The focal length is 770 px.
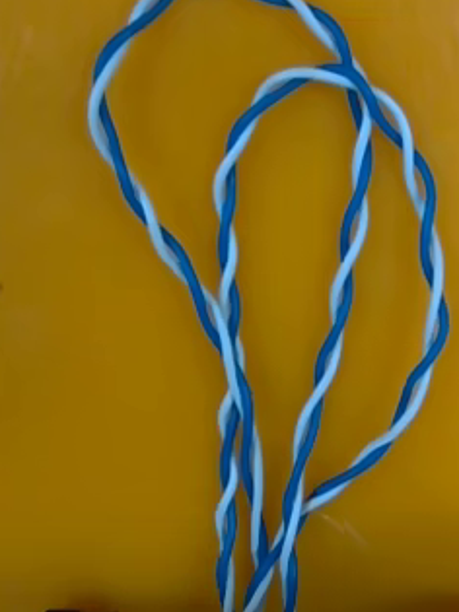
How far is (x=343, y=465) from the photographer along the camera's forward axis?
97mm

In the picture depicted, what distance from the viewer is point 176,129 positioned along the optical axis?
3.40 inches

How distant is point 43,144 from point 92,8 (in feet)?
0.053

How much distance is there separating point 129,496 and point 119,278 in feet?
0.094

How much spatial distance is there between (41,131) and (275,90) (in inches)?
1.05

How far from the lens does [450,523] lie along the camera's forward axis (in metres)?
0.099

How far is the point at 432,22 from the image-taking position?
3.22 inches

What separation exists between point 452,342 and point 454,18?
38 mm

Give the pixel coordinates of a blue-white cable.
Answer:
(284, 280)

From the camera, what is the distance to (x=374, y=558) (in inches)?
3.98

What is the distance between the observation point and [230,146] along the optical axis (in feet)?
0.282

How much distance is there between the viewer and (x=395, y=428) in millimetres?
93

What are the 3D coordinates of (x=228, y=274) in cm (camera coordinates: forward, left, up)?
(9.0, 0.0, 0.4)

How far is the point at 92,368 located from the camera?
95mm

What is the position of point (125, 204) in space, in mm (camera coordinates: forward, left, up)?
(89, 12, 12)
